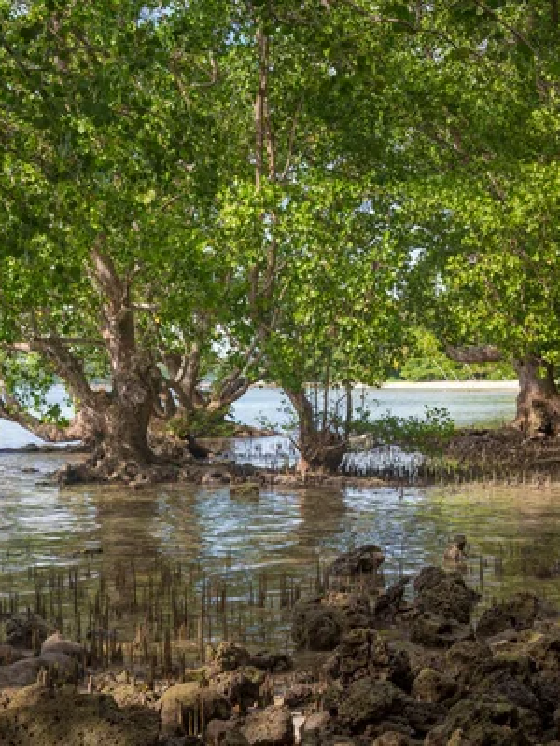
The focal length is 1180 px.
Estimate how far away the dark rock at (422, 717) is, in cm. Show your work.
Opposite edges: (399, 717), (444, 717)
Physical size ≈ 30.4 cm
Size in pixels = 444 - 399 = 45 px
Distance = focal length · physical size / size in pixels = 1180 · 30.4 / 45 = 797.2 cm
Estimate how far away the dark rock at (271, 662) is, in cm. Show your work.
Opposite edges: (250, 660), (292, 664)
Physical size ≈ 36.1 cm
Size in pixels = √((292 - 250)² + (664 - 660)²) = 42 px
Distance = focal length · physical size / size in pixels = 1180 · 36.1 / 42 = 1014.2 cm
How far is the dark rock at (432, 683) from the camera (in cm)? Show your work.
Opposite edges: (411, 686), (459, 686)
Physical size ≈ 34.3 cm
Size in pixels = 459 - 411 = 48 px
Distance = focal length · physical size / size in pixels = 1180 · 34.3 / 48 = 843.2 cm
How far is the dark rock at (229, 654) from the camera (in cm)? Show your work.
Opposite edges: (208, 656), (250, 656)
Physical size ≈ 33.9 cm
Size in pixels = 250 - 208 = 42 px
Distance = focal length · physical size / size in pixels = 1180 · 33.9 / 42 = 952.4 cm
